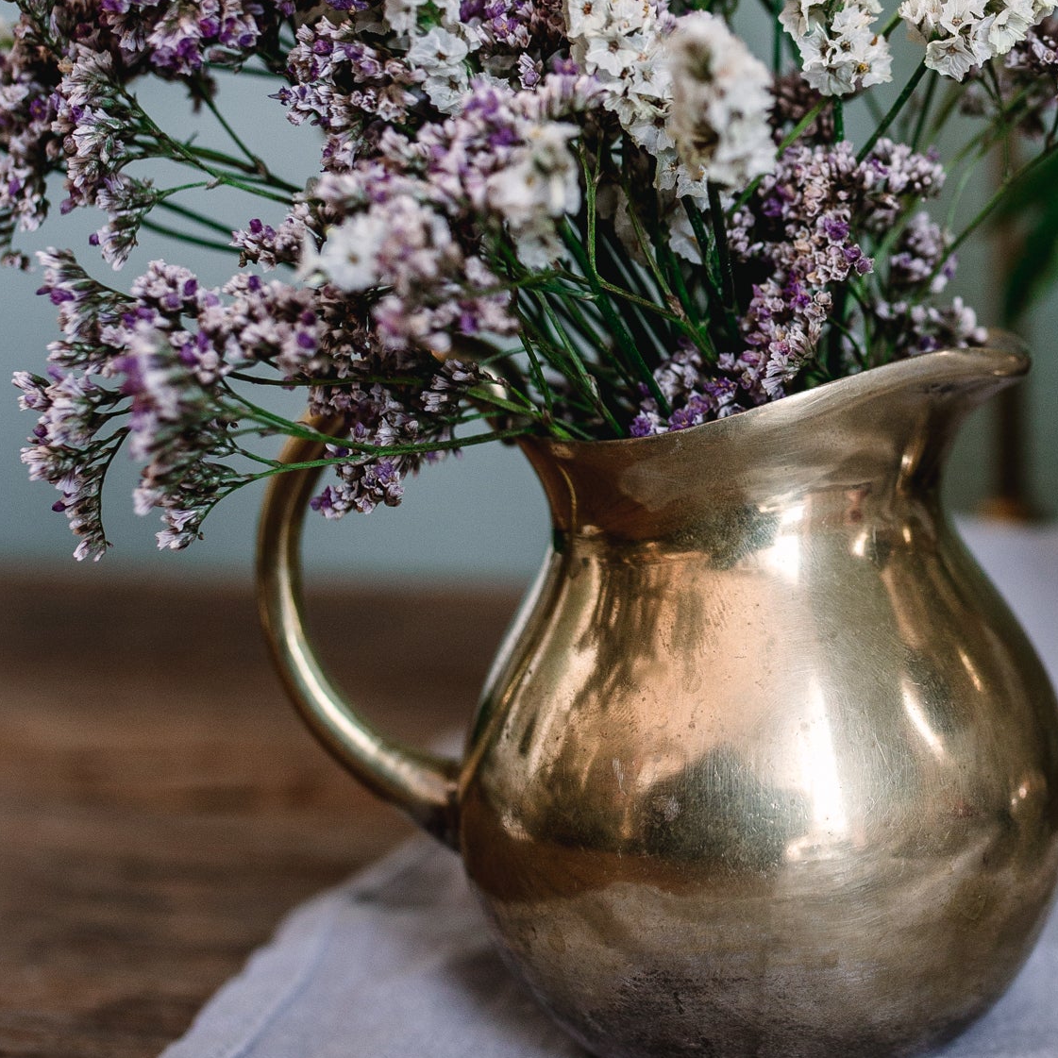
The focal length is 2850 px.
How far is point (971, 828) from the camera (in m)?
0.390
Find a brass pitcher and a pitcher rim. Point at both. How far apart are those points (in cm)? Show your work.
Brass pitcher: at (745, 739), depth: about 38.1 cm
Pitcher rim: at (799, 406), depth: about 38.0 cm
Offset across the image: about 4.5 cm
Depth offset = 38.1 - 38.0 = 0.1 cm
Straight-line distance = sqrt(offset across the image^2 + depth offset^2) = sqrt(4.5^2 + 0.1^2) = 4.5 cm
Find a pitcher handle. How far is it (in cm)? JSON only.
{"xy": [307, 666], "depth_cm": 42.0}
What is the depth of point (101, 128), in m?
0.379
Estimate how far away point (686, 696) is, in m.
0.384
